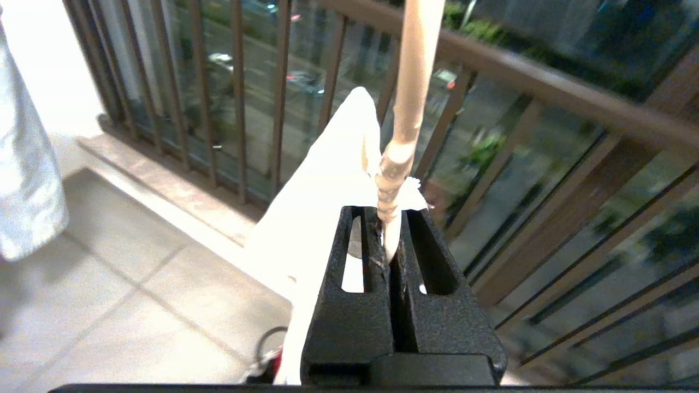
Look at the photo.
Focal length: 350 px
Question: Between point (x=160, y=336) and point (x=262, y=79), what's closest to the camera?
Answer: point (x=262, y=79)

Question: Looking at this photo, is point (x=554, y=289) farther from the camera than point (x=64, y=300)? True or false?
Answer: false

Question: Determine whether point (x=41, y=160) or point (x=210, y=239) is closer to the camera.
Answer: point (x=41, y=160)

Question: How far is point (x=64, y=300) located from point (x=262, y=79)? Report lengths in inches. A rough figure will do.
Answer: 44 inches

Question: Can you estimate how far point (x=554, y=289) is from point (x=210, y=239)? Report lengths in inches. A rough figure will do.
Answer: 47 inches

